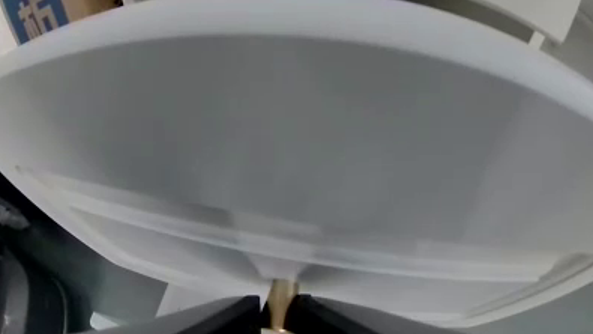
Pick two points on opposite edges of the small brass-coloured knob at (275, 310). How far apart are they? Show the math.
Real span ≈ 2.1 cm
Edges: (270, 328), (286, 281)
Span in pixels = √((286 - 270)² + (328 - 281)²) = 50 px
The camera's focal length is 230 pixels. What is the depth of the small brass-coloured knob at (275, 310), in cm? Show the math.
Distance = focal length × real span / span in pixels = 230 × 2.1 / 50 = 9.7 cm
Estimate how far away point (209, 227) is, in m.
0.08
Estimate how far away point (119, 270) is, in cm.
48.9
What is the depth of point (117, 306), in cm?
43.9
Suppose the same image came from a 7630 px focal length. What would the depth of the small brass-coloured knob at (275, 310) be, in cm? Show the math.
Distance = focal length × real span / span in pixels = 7630 × 2.1 / 50 = 320.5 cm
